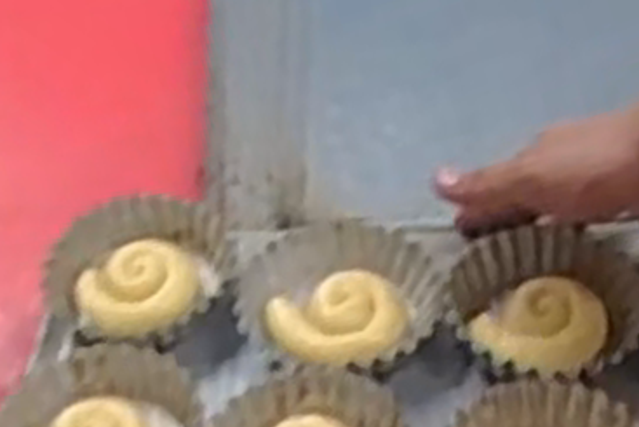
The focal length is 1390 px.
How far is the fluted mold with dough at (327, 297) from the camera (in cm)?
71.0
